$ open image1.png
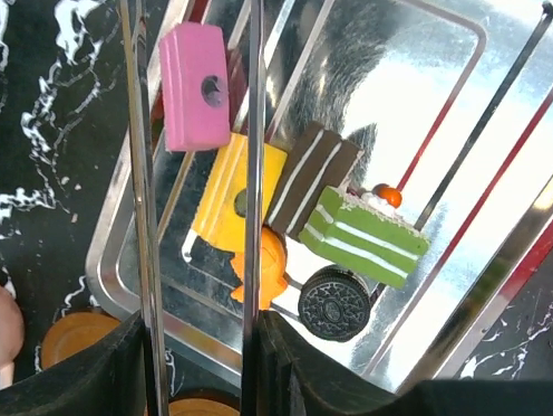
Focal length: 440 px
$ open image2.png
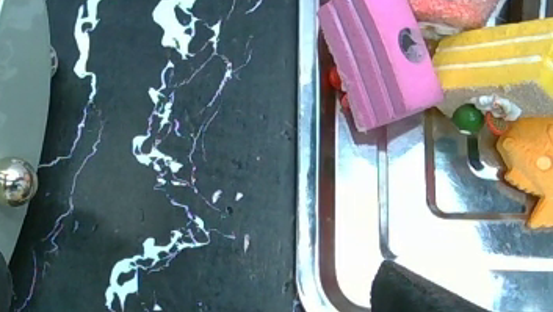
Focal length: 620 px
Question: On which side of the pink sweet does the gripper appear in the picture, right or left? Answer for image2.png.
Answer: left

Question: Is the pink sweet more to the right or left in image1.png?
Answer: left

